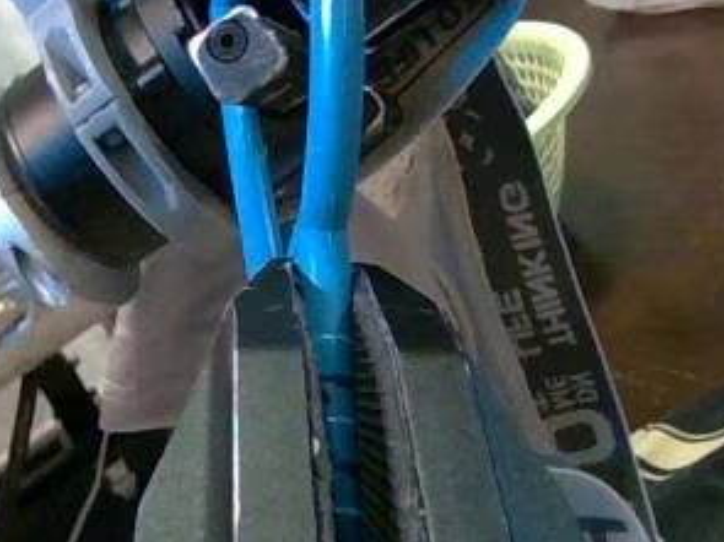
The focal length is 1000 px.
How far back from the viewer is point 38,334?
0.679 feet

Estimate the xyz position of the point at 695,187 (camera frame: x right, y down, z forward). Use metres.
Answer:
(0.174, -0.046, 0.541)

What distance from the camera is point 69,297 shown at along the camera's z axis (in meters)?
0.20

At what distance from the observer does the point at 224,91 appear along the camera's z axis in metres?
0.14

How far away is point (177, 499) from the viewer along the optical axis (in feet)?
0.24

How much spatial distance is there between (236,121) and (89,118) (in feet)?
0.17

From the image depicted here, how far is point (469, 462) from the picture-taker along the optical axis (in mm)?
78

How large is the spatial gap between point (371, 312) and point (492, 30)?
2.67 inches

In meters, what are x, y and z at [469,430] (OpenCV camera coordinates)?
(0.008, 0.012, 0.081)

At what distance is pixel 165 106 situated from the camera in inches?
6.75

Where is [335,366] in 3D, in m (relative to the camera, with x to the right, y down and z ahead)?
(-0.003, 0.009, 0.095)

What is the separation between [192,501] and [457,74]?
9.6 centimetres

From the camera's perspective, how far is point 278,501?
7.2 cm

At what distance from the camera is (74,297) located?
201 millimetres

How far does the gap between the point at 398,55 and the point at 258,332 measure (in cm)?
7.9

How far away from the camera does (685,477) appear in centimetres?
32.8
